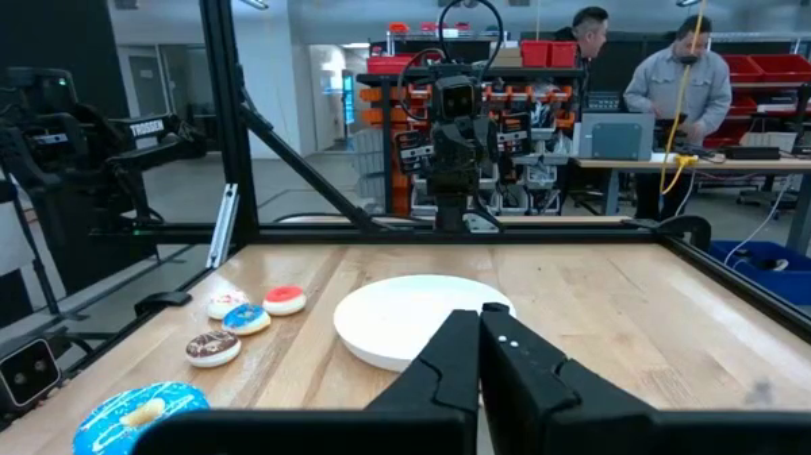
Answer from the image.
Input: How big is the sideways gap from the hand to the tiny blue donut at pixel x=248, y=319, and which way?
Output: 20.9 centimetres left, more or less.
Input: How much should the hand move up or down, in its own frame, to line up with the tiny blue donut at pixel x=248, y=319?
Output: You'd move 17.8 centimetres down.
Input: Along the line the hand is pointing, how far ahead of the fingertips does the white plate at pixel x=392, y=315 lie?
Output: 33.3 centimetres ahead.
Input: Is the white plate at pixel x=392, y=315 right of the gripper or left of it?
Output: Easy: left.
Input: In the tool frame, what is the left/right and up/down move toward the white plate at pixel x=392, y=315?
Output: You'd move 5.9 centimetres left and 18.9 centimetres down.
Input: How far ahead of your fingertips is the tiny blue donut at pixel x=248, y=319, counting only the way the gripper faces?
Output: 30.4 centimetres ahead.
